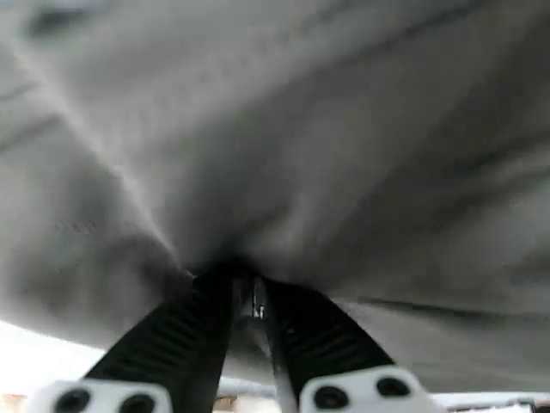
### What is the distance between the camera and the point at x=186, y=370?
83mm.

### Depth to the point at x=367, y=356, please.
87mm.

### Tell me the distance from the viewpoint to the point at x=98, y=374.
81mm.

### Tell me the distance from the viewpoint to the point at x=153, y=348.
89mm.

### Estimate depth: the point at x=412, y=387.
74mm.

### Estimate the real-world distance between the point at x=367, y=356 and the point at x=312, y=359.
12mm.

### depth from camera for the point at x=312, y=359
86mm.

